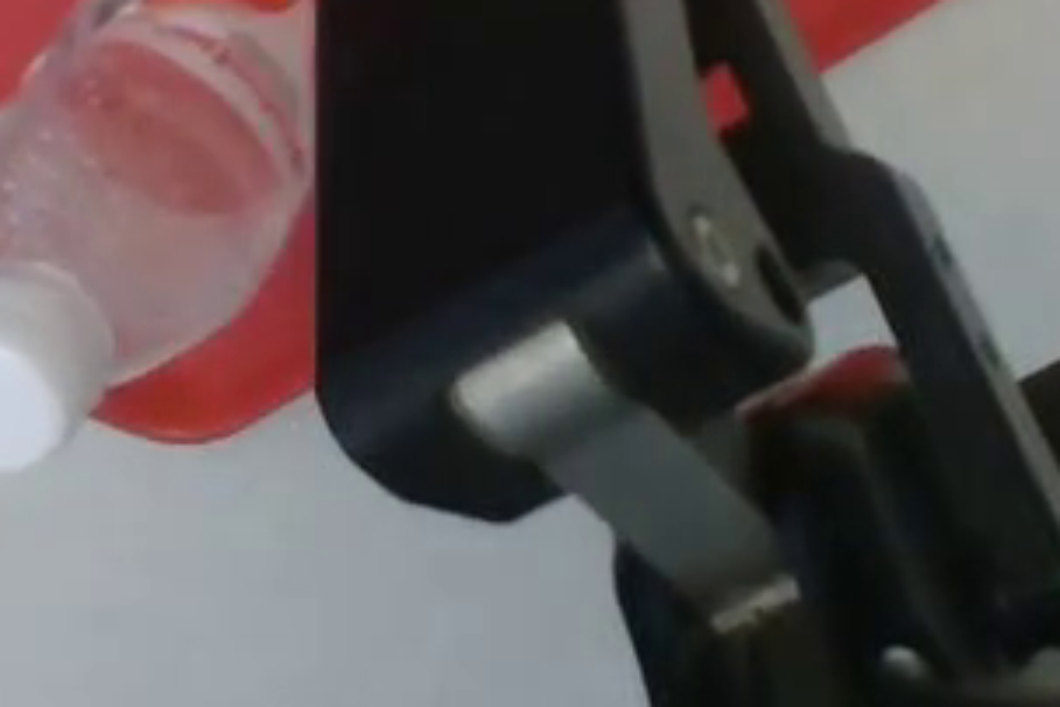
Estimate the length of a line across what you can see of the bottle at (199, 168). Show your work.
True size ≈ 6.1 cm
Edges: (49, 43), (285, 240)
Size in pixels = √((285 - 49)² + (240 - 43)²) = 307 px
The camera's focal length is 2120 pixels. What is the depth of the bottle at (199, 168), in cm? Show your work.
Depth = focal length · true size / size in pixels = 2120 · 6.1 / 307 = 42.1 cm
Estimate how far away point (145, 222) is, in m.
0.390
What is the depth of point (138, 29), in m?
0.409
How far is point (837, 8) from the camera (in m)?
0.543
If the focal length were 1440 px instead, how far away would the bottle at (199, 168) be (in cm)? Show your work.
Depth = focal length · true size / size in pixels = 1440 · 6.1 / 307 = 28.6 cm
